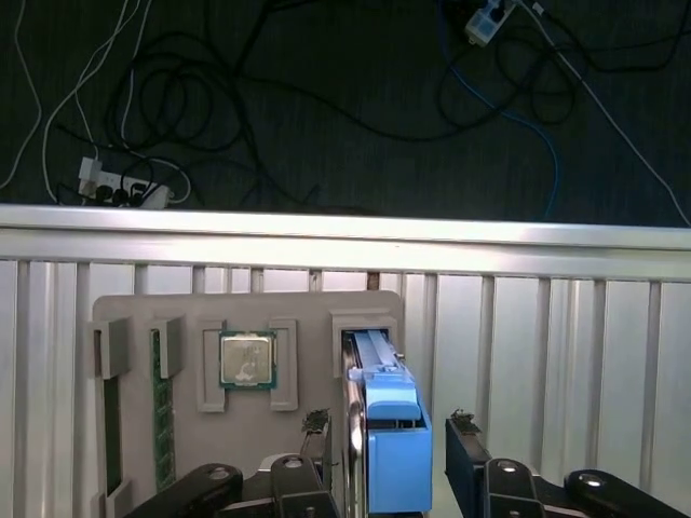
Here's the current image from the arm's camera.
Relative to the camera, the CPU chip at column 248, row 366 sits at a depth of 10.8 inches.
